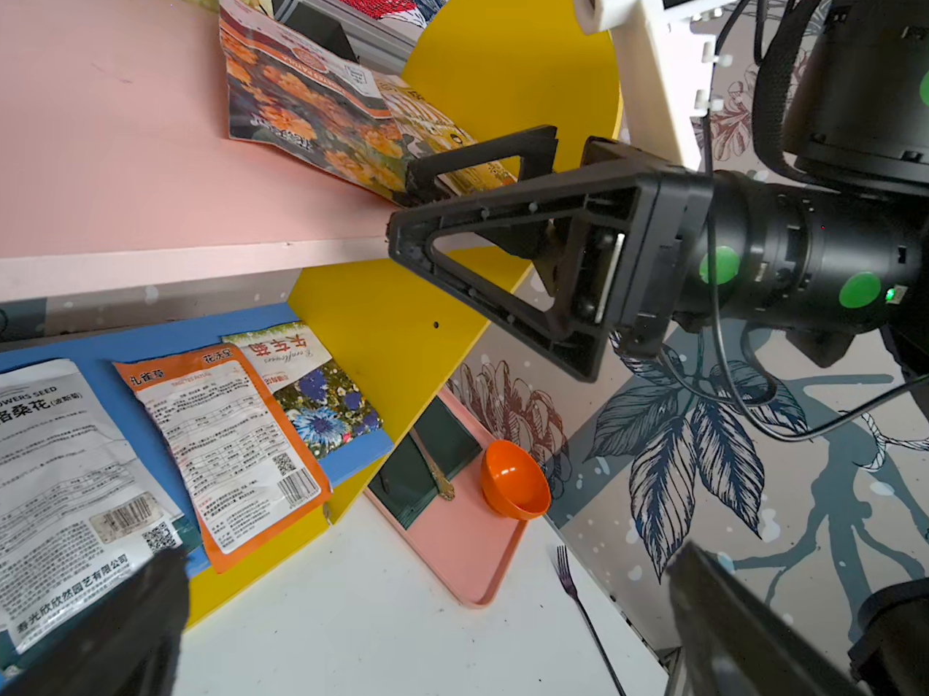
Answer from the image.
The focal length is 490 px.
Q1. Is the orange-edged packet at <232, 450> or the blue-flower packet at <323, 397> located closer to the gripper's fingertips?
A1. The orange-edged packet.

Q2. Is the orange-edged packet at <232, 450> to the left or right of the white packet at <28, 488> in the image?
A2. Right.

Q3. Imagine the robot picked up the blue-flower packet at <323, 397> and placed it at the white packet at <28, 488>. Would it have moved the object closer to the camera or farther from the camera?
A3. Closer.

